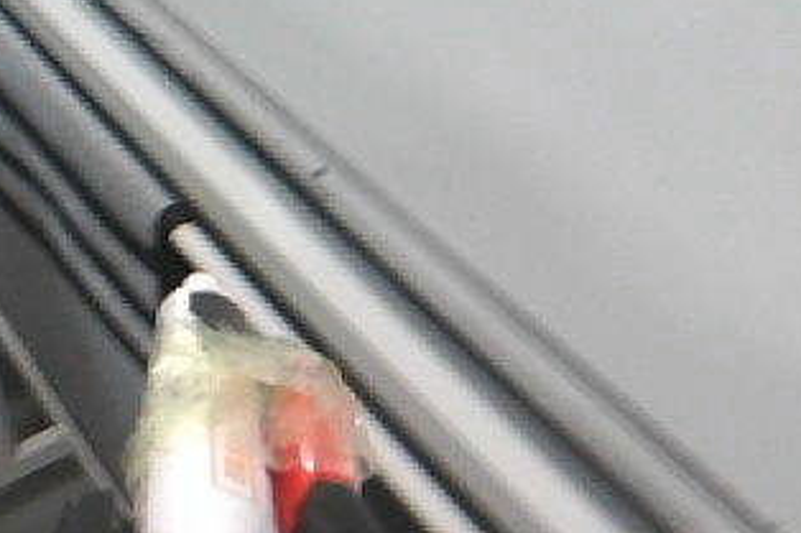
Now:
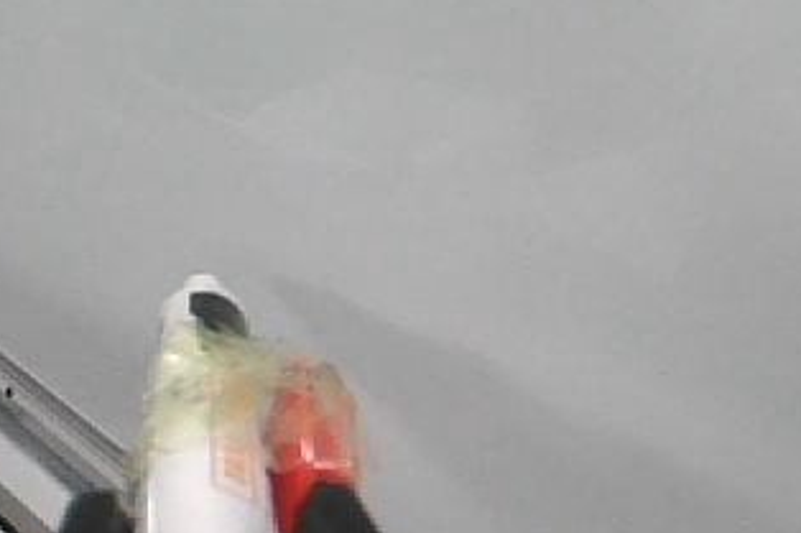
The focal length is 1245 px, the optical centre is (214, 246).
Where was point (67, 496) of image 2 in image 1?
[362, 286]
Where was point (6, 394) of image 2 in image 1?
[314, 174]
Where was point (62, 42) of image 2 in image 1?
out of view
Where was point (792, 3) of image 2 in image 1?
out of view
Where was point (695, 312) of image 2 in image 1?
out of view
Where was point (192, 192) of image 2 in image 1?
out of view
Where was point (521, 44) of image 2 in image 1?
out of view
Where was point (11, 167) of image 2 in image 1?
out of view
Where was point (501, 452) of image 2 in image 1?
out of view
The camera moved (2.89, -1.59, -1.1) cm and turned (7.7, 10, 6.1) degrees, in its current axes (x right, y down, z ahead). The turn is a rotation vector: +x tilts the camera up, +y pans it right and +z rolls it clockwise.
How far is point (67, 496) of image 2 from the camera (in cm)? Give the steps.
Match in image 1: (362, 286)
Lens distortion: small
Corrected for the turn = (362, 286) rotated by (-7.7, -10, -6.1) degrees = (157, 450)
Parallax in x = 157 - 67 = 90 px
Pixels from centre = 157 - 214 = -57 px
Depth = (focal length × move right - pixels from centre × move ahead) / parallax = (1245 × 2.89 - (-57) × (-1.1)) / 90 = (3598.05 - 62.7) / 90 = 3535.35 / 90 = 39.3 cm
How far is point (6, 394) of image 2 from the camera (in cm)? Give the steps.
Match in image 1: (314, 174)
Lens distortion: small
Corrected for the turn = (314, 174) rotated by (-7.7, -10, -6.1) degrees = (97, 343)
Parallax in x = 97 - 6 = 91 px
Pixels from centre = 97 - 214 = -117 px
Depth = (focal length × move right - pixels from centre × move ahead) / parallax = (1245 × 2.89 - (-117) × (-1.1)) / 91 = (3598.05 - 128.7) / 91 = 3469.35 / 91 = 38.1 cm
